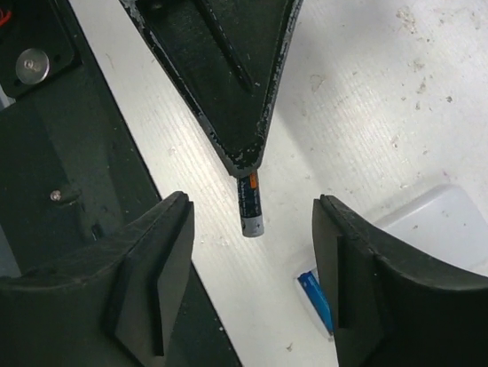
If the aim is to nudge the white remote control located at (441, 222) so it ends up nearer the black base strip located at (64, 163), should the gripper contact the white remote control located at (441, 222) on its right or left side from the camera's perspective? Right.
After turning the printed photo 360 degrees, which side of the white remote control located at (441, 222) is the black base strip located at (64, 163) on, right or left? Left.
